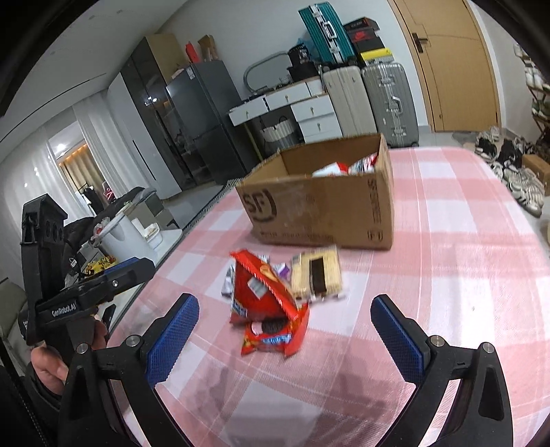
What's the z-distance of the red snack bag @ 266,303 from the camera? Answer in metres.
I'd say 0.198 metres.

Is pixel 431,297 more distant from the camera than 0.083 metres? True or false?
true

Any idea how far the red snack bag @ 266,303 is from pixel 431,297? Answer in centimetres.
The distance is about 18.2 centimetres.

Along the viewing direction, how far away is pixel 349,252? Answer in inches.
Maybe 11.5 inches.

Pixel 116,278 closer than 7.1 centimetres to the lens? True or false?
false

